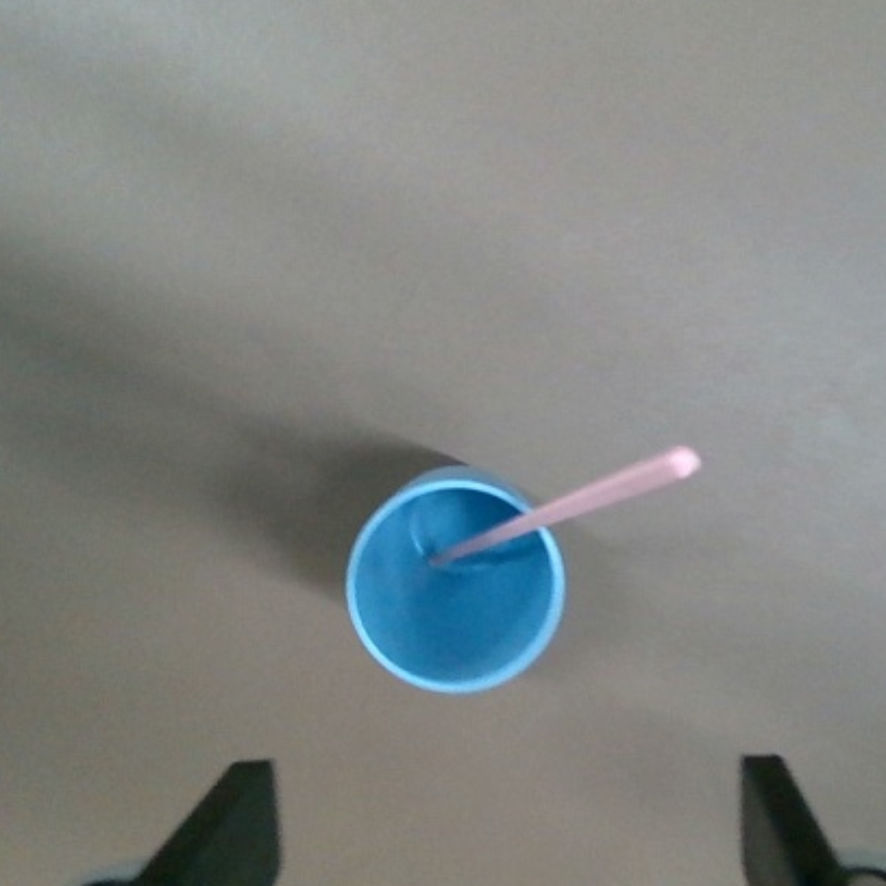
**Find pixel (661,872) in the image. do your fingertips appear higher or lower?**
In the image, the fingertips appear higher than pixel (661,872).

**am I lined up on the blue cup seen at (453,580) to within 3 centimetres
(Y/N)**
N.

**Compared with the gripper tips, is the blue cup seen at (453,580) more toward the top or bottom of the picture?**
The blue cup seen at (453,580) is closer to the top edge than the gripper tips.

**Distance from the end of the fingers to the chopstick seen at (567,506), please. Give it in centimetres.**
It measures 15.3 centimetres.

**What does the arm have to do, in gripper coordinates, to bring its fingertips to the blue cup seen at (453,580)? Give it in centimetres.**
It's 4.1 centimetres left, 2.2 centimetres down and 23.6 centimetres forward in the gripper's frame.

